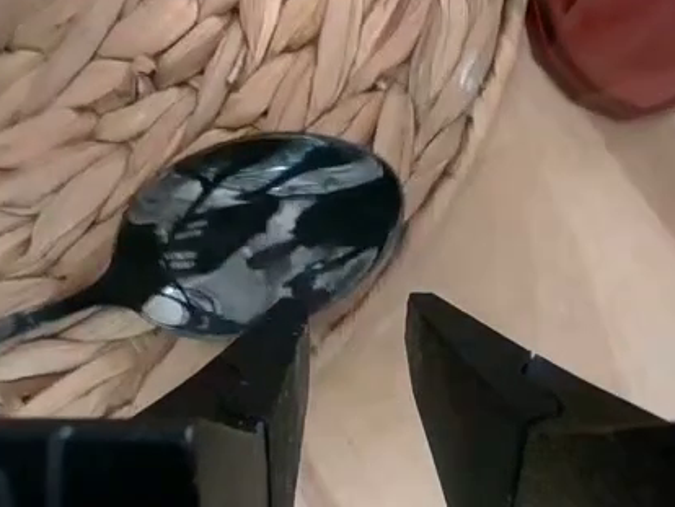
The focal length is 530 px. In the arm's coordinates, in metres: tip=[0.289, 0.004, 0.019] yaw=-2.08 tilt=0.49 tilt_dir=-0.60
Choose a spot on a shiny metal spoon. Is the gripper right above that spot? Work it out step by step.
Shiny metal spoon: at (261, 230)
Where the gripper would land: (353, 305)
Error right in the picture ~ -0.023 m
Error up in the picture ~ 0.017 m
Picture right, in the arm's axes = (cos(yaw), sin(yaw)) = (cos(-2.08), sin(-2.08)) = (-0.487, -0.873)
Picture up, in the arm's axes = (-sin(yaw), cos(yaw)) = (0.873, -0.487)
Move = error right * picture right + error up * picture up = -0.023 * (-0.487, -0.873) + 0.017 * (0.873, -0.487) = (0.026, 0.012) m
Target = tip + move = (0.289, 0.004) + (0.026, 0.012) = (0.315, 0.016) m
Length of the move = sqrt(0.026**2 + 0.012**2) = 0.029 m
Lined up (within 0.02 m)? 0.029 >= 0.02, so no
